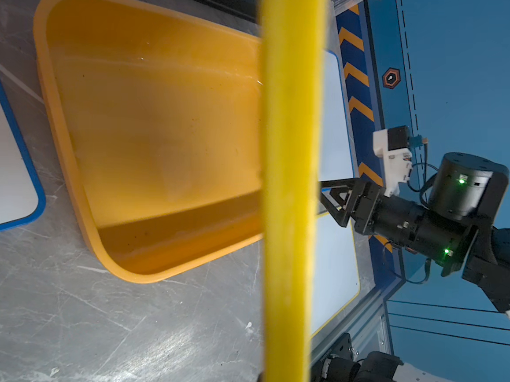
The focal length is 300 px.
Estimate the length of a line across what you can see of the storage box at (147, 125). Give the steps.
Physical span: about 25.2 cm
Edge pixels: (147, 4), (147, 283)
Span in the image = 283 - 4 = 279 px
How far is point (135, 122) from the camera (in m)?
0.331
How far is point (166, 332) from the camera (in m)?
0.355
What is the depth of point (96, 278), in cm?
30.2
